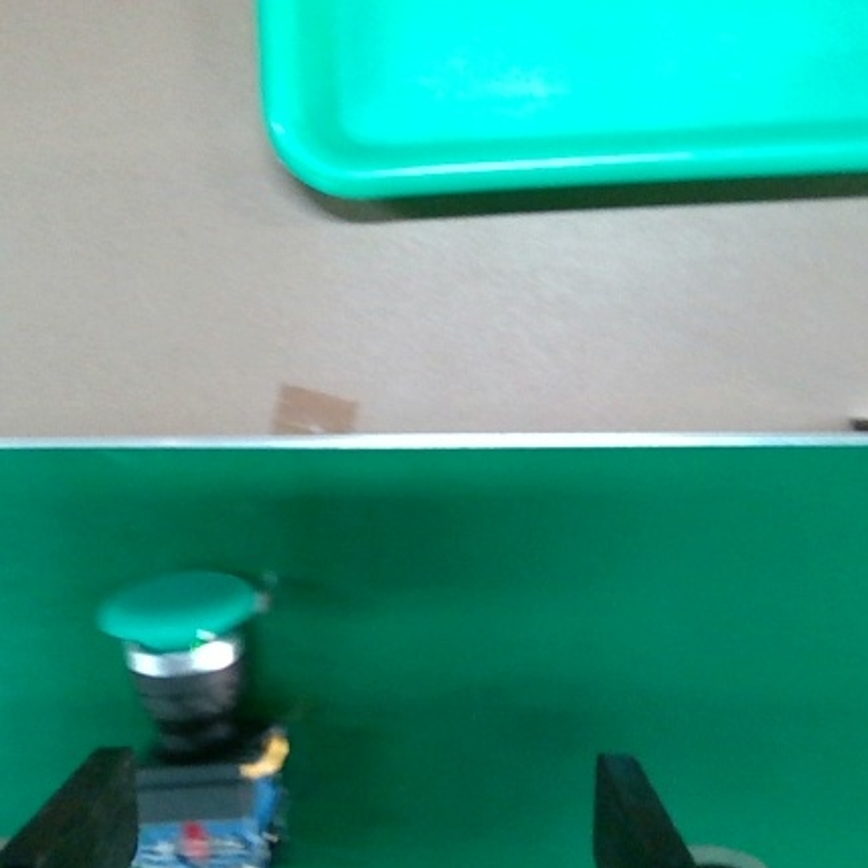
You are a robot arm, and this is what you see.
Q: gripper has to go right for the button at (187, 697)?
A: No.
